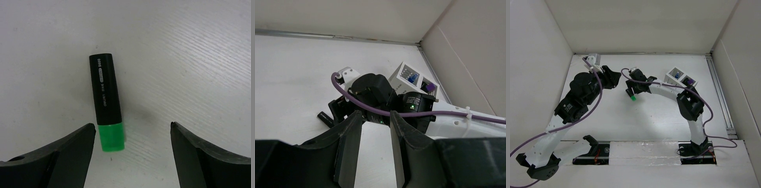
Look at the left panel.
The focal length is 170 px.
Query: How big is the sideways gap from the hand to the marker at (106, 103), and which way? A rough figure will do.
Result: Left: 3 centimeters.
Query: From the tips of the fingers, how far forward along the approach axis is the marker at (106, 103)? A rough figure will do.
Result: 3 centimeters.
